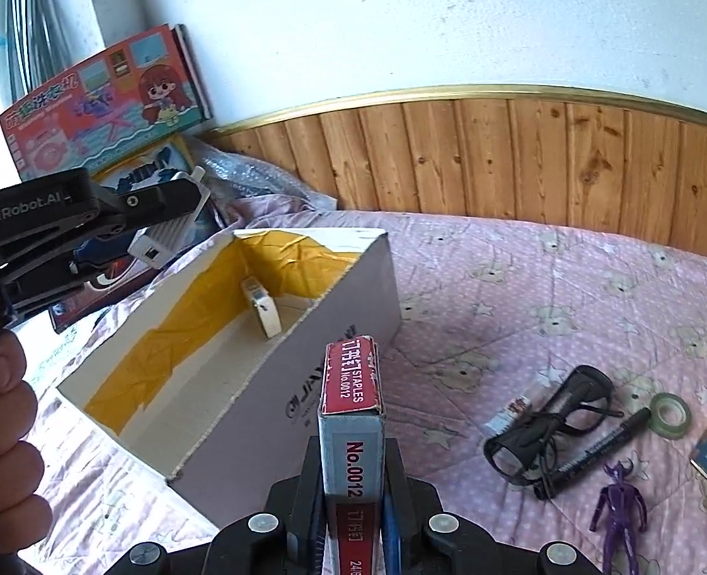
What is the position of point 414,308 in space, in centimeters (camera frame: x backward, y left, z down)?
(-47.2, -7.5, 2.5)

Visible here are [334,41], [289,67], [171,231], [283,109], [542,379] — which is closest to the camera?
[171,231]

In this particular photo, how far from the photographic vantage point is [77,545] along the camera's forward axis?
25.4 centimetres

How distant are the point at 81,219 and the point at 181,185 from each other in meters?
0.064

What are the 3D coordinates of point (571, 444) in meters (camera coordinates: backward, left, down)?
(-0.267, -0.183, 0.123)

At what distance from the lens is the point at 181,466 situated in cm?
18.6

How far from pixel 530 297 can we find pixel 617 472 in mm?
253

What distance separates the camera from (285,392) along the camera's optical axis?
265 millimetres

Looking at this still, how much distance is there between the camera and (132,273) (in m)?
0.708

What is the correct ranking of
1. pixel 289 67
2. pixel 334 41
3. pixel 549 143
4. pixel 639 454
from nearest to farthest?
pixel 639 454, pixel 549 143, pixel 334 41, pixel 289 67

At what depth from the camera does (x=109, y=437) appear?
0.709 feet

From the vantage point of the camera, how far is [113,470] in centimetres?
33.8

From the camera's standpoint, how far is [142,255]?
0.585ft

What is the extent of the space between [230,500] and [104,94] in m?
0.924

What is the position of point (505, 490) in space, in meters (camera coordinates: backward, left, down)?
(-0.250, -0.117, 0.151)

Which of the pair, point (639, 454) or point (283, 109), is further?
point (283, 109)

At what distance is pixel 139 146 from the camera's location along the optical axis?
789mm

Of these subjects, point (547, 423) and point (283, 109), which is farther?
point (283, 109)

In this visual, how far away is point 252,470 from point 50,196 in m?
0.214

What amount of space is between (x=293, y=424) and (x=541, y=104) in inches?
21.80

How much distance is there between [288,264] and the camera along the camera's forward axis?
0.483 m

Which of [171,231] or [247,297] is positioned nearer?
[171,231]

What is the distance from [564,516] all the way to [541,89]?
0.553 metres
